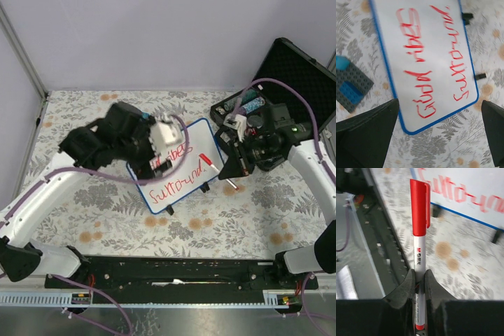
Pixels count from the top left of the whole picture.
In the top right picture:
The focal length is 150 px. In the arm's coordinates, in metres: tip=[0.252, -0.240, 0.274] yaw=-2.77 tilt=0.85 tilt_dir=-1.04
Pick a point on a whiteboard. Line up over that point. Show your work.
Whiteboard: pixel (432, 35)
Going straight down, the gripper lands at: (454, 91)
Gap right in the picture ≈ -0.042 m
Gap up in the picture ≈ 0.112 m
Picture right, in the arm's axes = (cos(yaw), sin(yaw)) = (cos(-2.77), sin(-2.77)) = (-0.932, -0.363)
Picture up, in the arm's axes = (-sin(yaw), cos(yaw)) = (0.363, -0.932)
Move = gap right × picture right + gap up × picture up = -0.042 × (-0.932, -0.363) + 0.112 × (0.363, -0.932) = (0.080, -0.089) m
New position = tip + move = (0.252, -0.240) + (0.080, -0.089) = (0.332, -0.329) m
Length of the move = √(0.080² + (-0.089)²) = 0.120 m
Already lined up (within 0.02 m)? 0.120 ≥ 0.02, so no
